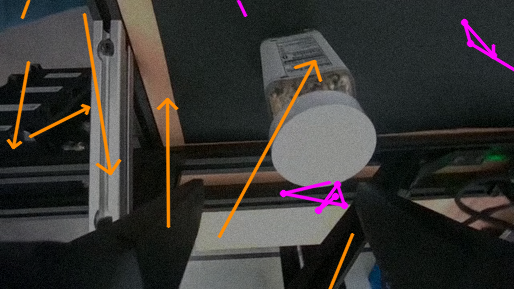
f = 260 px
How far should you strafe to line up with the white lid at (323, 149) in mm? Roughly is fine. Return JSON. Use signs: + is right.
{"right_mm": 17}
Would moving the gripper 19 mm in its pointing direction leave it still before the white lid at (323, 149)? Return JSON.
{"estimate": false}
